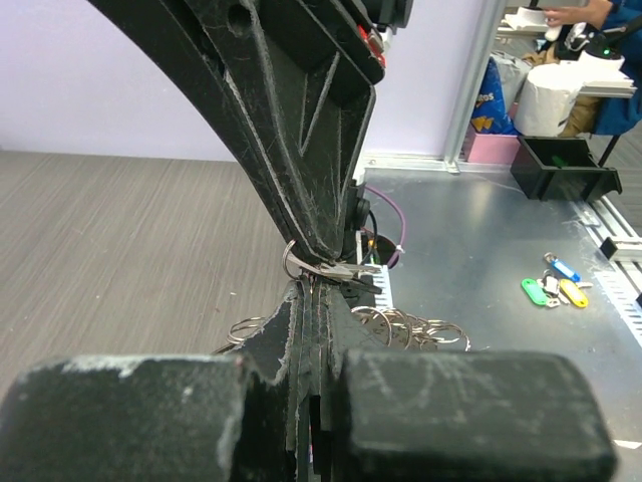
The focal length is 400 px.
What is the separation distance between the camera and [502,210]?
2.440ft

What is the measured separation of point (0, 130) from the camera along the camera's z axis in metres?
0.824

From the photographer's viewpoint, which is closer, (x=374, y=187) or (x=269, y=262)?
(x=269, y=262)

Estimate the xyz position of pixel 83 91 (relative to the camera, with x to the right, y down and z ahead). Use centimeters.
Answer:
(-46.8, -29.7, 76.5)

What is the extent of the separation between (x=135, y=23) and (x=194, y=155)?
2.507ft

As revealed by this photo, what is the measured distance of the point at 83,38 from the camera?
0.698m

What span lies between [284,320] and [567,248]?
71.8 cm

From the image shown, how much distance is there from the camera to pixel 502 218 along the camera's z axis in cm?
72.6

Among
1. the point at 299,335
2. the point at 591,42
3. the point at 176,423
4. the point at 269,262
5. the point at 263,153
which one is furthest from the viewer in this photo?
the point at 591,42

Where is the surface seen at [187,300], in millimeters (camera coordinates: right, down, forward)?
(-193, 82, 564)

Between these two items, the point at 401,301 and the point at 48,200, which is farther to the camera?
the point at 48,200

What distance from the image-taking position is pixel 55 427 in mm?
30

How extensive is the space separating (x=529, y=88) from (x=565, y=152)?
0.161 m

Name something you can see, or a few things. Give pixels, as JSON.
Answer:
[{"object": "small flat key", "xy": [346, 270]}]

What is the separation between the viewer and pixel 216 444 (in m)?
0.029

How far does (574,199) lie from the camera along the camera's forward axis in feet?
2.521

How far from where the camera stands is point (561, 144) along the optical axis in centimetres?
80.2

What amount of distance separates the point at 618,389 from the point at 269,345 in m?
0.582
